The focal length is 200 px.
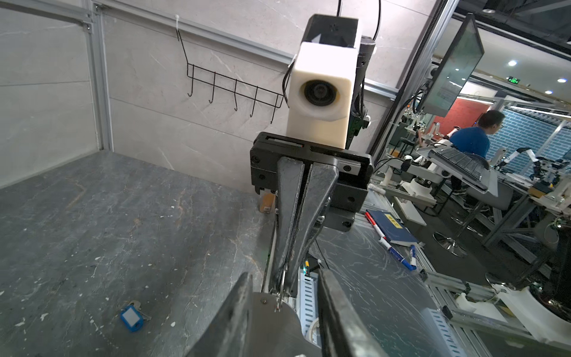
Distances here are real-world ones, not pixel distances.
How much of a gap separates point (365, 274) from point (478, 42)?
68.8cm

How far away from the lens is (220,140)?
783 mm

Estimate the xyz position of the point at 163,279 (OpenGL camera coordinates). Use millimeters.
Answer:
(-266, -226, -434)

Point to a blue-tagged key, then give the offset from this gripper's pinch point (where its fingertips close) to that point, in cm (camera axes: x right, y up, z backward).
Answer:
[131, 317], offset (-27.7, -20.0, -26.7)

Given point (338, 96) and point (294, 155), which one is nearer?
point (338, 96)

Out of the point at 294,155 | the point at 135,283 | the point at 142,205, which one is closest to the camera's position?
the point at 294,155

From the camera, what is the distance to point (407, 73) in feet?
2.06

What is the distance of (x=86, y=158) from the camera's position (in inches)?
27.42

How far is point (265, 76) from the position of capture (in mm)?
682

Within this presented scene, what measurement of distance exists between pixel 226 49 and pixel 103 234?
598mm

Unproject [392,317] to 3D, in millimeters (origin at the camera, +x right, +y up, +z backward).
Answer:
(272, -353, -507)

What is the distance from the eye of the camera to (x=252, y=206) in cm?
72.7

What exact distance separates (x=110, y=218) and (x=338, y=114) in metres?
0.66

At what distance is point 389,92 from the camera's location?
0.65m

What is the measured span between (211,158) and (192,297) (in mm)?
502

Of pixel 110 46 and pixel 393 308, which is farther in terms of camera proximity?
pixel 110 46

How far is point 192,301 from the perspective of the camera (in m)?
0.41

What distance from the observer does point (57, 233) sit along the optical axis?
0.45m
